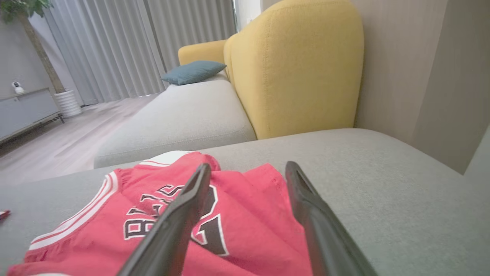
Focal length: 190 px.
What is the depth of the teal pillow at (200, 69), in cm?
169.1
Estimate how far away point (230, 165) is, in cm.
36.4
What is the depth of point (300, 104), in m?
0.538
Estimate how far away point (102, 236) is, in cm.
22.4
